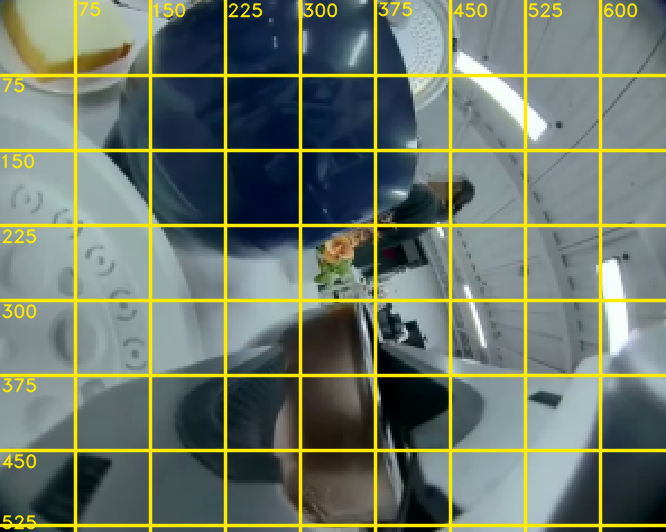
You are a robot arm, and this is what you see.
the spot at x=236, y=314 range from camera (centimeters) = 19.2
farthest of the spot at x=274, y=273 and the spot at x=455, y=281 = spot at x=455, y=281
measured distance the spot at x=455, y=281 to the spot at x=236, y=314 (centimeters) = 456.4
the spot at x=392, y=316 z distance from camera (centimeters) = 228.3
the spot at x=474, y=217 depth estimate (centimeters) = 253.2
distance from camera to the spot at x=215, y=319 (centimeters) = 16.2
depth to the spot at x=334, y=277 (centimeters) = 34.9
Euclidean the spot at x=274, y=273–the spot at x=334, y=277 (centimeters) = 11.3
